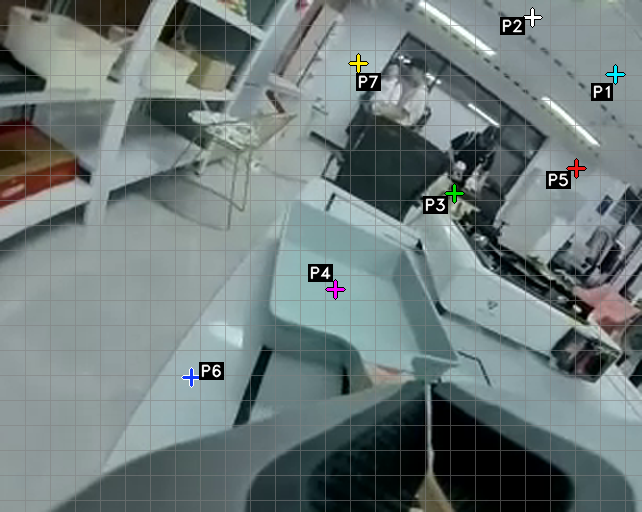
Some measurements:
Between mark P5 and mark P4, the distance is 5.52 m.
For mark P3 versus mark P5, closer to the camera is mark P3.
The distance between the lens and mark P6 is 0.18 m.
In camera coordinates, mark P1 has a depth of 2.05 m.
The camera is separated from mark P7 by 4.62 m.
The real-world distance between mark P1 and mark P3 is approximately 2.36 m.
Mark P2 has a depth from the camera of 2.35 m.
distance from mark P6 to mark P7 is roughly 5.48 m
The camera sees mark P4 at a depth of 0.33 m.
